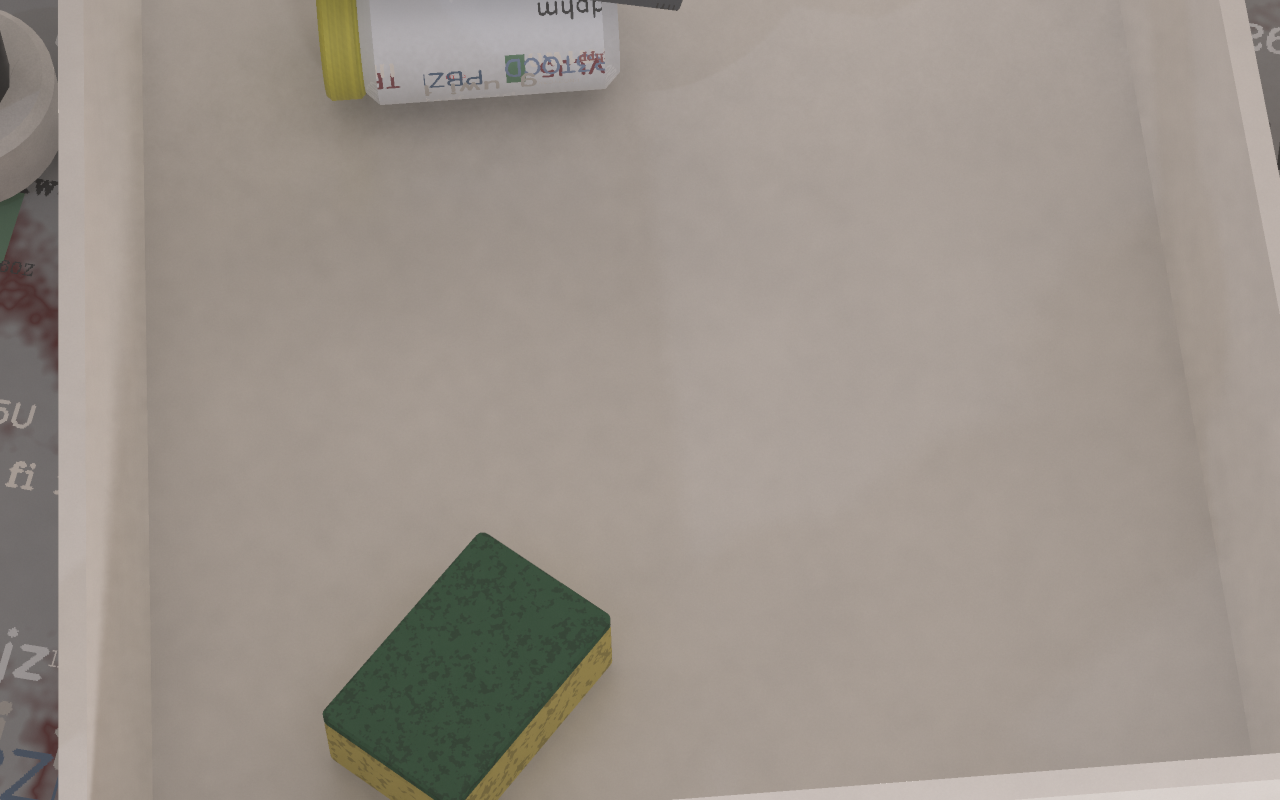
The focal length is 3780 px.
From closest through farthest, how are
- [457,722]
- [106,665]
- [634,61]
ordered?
[106,665], [457,722], [634,61]

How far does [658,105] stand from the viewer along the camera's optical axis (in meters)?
1.46

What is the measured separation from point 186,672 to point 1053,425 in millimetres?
328

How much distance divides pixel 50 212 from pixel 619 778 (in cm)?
32.4

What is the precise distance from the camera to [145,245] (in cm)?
143.1

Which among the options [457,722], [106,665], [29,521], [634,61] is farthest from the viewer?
[634,61]

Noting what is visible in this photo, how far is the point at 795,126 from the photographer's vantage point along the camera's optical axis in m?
1.46

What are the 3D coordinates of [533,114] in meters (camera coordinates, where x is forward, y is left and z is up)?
(1.459, 0.041, 0.110)

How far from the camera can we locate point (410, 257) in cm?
142.7

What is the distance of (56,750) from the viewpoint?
4.357 feet

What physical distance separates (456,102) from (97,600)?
33.7 centimetres

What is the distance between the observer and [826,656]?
1339 millimetres

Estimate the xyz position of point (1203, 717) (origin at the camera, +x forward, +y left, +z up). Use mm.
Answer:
(1326, -198, -111)

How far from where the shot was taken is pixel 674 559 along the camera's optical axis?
1360 millimetres

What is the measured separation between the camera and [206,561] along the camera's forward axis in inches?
53.62

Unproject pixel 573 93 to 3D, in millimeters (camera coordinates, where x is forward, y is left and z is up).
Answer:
(1464, 26, 119)

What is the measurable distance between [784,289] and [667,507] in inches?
4.05

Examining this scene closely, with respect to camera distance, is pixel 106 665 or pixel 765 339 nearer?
pixel 106 665

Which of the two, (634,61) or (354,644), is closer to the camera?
(354,644)

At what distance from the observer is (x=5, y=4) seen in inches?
58.77

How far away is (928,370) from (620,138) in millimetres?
155

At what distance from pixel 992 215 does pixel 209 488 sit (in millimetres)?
313
